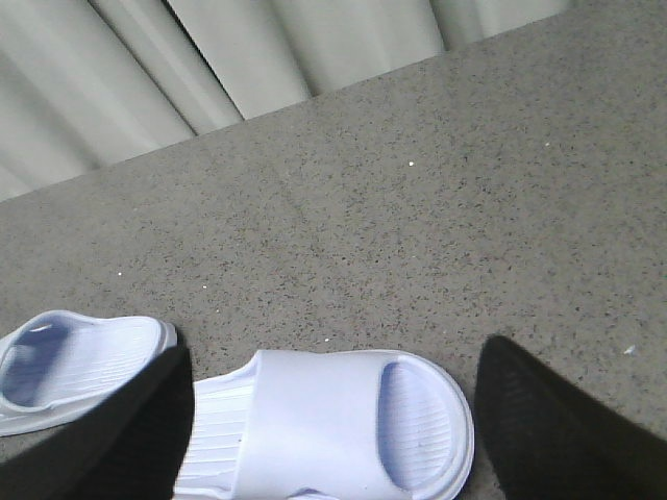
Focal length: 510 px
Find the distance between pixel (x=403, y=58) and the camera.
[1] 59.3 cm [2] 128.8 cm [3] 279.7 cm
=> [1]
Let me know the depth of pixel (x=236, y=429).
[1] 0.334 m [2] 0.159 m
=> [1]
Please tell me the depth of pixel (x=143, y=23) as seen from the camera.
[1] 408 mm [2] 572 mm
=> [2]
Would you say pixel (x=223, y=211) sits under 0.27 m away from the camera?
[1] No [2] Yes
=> [1]
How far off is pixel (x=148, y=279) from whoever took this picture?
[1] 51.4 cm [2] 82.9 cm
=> [1]
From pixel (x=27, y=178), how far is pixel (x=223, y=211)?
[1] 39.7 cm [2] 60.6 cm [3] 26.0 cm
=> [1]
